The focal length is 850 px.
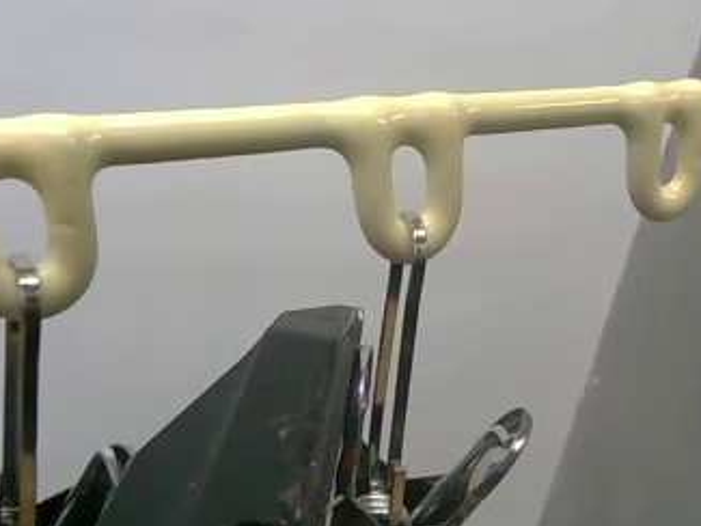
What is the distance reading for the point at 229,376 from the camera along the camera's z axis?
86 mm

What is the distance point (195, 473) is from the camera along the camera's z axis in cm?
7.1

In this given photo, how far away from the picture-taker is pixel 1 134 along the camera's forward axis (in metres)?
0.114

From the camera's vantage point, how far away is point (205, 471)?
0.071 meters

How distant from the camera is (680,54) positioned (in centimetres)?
90.5
